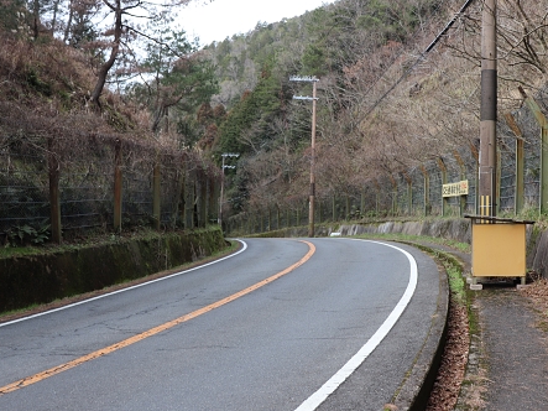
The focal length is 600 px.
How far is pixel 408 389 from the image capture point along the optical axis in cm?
468

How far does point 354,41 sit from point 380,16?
2.74m

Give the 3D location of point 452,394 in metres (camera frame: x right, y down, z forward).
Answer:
(1.56, 1.65, 5.16)

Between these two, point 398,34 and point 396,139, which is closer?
point 396,139

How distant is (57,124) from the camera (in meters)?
12.3

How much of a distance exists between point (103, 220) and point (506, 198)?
9998mm

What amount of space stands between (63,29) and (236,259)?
1496 centimetres

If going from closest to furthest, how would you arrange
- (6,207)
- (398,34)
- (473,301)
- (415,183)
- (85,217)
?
(473,301)
(6,207)
(85,217)
(415,183)
(398,34)

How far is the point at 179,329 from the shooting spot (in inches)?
299

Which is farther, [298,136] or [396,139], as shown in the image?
[298,136]

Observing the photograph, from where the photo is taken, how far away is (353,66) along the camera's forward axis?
44.0m

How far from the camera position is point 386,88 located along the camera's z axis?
3881 centimetres

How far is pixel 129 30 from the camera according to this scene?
1994 centimetres

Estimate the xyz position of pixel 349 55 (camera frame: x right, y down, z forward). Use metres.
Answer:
(5.95, -11.83, 47.40)

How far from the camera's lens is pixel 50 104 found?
17.6m

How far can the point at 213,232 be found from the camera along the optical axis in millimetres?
22523

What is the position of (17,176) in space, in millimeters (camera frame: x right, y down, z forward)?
(-4761, -537, 11487)

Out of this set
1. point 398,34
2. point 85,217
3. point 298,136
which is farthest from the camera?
point 298,136

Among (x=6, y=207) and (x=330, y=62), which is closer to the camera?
(x=6, y=207)

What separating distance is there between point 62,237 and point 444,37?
1544 centimetres

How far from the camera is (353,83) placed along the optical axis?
48.5m

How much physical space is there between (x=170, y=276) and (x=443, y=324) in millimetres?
8425

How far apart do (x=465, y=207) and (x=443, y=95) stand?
458 centimetres
